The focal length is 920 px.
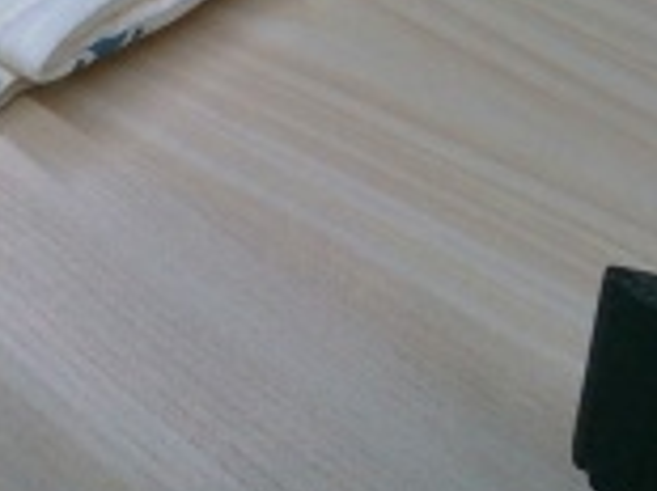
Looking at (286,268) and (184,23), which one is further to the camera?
(184,23)

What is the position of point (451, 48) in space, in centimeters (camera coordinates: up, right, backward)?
(4.0, 2.4, -19.7)

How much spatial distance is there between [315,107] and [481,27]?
1.72 inches

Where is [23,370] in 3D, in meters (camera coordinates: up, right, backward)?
(-0.020, -0.048, -0.138)

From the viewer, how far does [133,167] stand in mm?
166

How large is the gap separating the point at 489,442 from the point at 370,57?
8.5 centimetres

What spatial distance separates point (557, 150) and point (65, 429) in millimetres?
105

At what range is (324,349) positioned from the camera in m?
0.15

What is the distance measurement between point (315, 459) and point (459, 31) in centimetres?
10.3

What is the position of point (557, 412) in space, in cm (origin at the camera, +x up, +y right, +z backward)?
(-2.5, 3.3, -14.8)

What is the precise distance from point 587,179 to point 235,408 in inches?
3.15

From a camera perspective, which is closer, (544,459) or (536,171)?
(544,459)

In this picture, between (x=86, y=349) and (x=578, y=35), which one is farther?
(x=578, y=35)

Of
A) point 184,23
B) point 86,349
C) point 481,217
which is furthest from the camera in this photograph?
point 184,23

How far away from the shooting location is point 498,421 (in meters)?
0.15

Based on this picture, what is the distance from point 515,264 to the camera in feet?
0.54

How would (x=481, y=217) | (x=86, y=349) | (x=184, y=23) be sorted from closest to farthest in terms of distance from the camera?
(x=86, y=349)
(x=481, y=217)
(x=184, y=23)

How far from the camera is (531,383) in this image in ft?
0.49

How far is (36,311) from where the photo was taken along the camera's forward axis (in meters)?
0.14

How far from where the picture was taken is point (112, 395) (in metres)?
0.14

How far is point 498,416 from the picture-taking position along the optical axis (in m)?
0.15

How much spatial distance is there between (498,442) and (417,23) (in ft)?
0.31

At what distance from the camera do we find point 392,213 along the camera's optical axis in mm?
168
